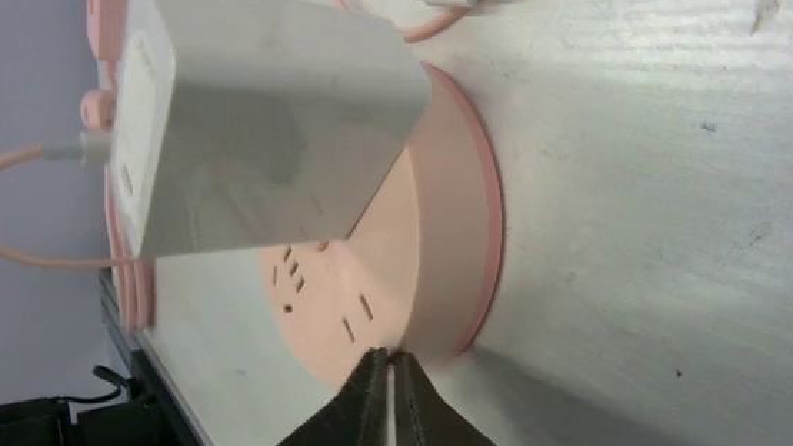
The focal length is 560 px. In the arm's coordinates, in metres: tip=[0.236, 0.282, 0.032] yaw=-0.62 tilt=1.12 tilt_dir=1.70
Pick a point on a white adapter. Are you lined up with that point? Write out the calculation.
White adapter: at (257, 117)
Going straight down, the gripper lands at: (452, 353)
Error right in the image ~ 0.015 m, ignoring height (the point only appears left of the landing spot because of the viewpoint)
Error up in the image ~ 0.058 m
Image right, in the arm's axes = (cos(yaw), sin(yaw)) = (cos(-0.62), sin(-0.62)) = (0.814, -0.581)
Image up, in the arm's axes = (-sin(yaw), cos(yaw)) = (0.581, 0.814)
Move = error right * image right + error up * image up = 0.015 * (0.814, -0.581) + 0.058 * (0.581, 0.814) = (0.046, 0.038) m
Goal = tip + move = (0.236, 0.282) + (0.046, 0.038) = (0.282, 0.320) m
Distance to move = sqrt(0.046**2 + 0.038**2) = 0.060 m
Lined up (within 0.02 m)? 0.060 >= 0.02, so no
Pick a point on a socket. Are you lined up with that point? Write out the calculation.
Socket: at (422, 275)
Going straight down, the gripper lands at: (452, 353)
Error right in the image ~ 0.012 m, ignoring height (the point only appears left of the landing spot because of the viewpoint)
Error up in the image ~ 0.026 m
Image right, in the arm's axes = (cos(yaw), sin(yaw)) = (cos(-0.62), sin(-0.62)) = (0.814, -0.581)
Image up, in the arm's axes = (-sin(yaw), cos(yaw)) = (0.581, 0.814)
Move = error right * image right + error up * image up = 0.012 * (0.814, -0.581) + 0.026 * (0.581, 0.814) = (0.025, 0.014) m
Goal = tip + move = (0.236, 0.282) + (0.025, 0.014) = (0.261, 0.296) m
Distance to move = sqrt(0.025**2 + 0.014**2) = 0.029 m
Lined up (within 0.02 m)? 0.029 >= 0.02, so no
